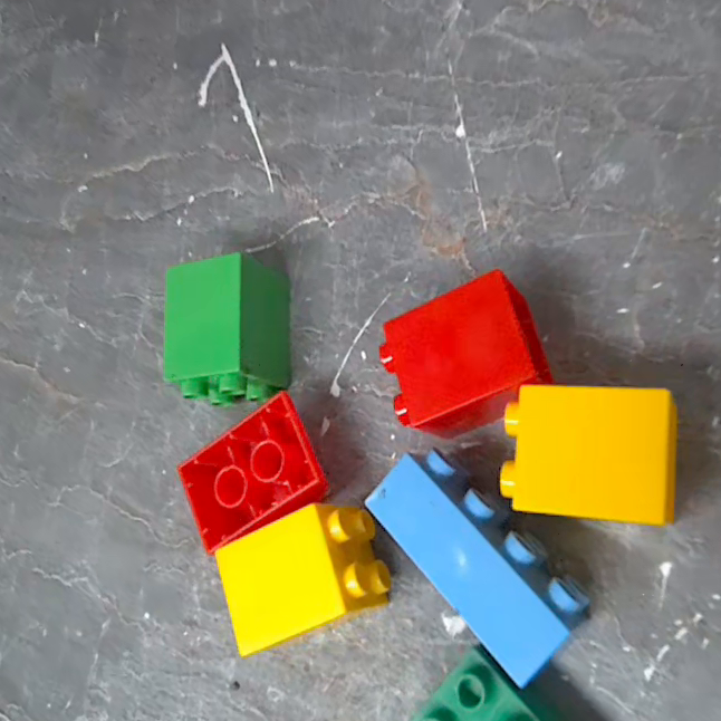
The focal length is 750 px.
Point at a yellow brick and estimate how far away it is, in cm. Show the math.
Pixel: (593, 463)
Endpoints: (515, 452), (674, 457)
Span in pixels = sqrt((674 - 515)**2 + (457 - 452)**2) = 159 px
Actual span ~ 4.0 cm
Distance from the camera = focal length * actual span / span in pixels = 750 * 4.0 / 159 = 18.9 cm
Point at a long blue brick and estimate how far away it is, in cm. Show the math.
Pixel: (481, 561)
Endpoints: (398, 462), (557, 648)
Span in pixels = sqrt((557 - 398)**2 + (648 - 462)**2) = 245 px
Actual span ~ 6.3 cm
Distance from the camera = focal length * actual span / span in pixels = 750 * 6.3 / 245 = 19.3 cm
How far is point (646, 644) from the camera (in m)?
0.211
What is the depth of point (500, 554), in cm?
20.1
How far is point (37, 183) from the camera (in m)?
0.344
